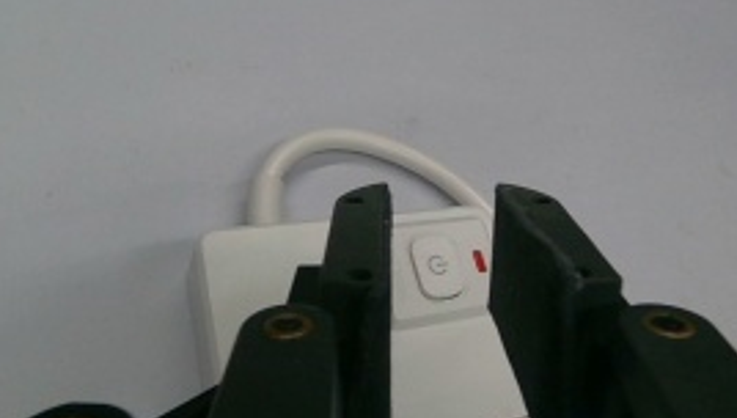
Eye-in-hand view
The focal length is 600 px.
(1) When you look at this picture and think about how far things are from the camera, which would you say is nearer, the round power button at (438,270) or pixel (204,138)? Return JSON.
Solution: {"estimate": "round power button at (438,270)"}
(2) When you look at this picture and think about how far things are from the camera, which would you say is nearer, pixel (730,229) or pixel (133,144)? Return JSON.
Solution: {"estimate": "pixel (133,144)"}
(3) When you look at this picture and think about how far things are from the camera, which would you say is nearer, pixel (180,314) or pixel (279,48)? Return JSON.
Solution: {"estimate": "pixel (180,314)"}
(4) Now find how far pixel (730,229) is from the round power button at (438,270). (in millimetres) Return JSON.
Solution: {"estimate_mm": 155}
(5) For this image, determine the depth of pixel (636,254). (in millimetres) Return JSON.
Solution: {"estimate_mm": 217}
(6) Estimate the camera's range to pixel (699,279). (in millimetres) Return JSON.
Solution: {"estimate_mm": 222}
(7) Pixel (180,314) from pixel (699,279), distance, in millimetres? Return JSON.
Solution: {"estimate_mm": 188}
